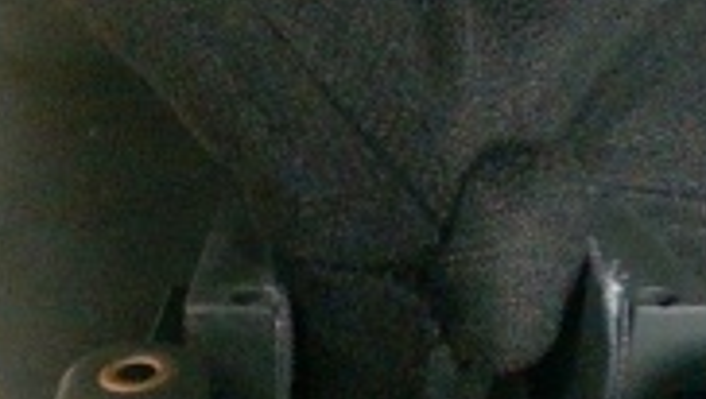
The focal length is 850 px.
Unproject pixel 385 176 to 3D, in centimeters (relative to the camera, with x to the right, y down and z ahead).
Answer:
(0.3, -0.2, 8.7)

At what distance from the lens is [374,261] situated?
8.7 cm

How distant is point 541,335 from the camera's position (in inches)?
3.33

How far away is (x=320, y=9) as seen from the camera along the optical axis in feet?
0.296

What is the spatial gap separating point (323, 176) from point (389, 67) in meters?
0.014

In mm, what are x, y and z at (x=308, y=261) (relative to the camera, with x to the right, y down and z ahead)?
(-5, 6, 87)

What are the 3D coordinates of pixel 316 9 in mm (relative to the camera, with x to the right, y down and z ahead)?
(-4, -20, 90)

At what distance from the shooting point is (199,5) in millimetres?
92

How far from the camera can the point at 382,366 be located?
0.087m

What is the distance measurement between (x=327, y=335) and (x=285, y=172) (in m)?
0.017

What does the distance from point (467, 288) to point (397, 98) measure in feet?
0.069

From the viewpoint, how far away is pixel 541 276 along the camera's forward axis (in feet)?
0.273

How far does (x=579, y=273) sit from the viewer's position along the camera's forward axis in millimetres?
87

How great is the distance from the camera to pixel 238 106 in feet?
0.293

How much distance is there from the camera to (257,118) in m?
0.089
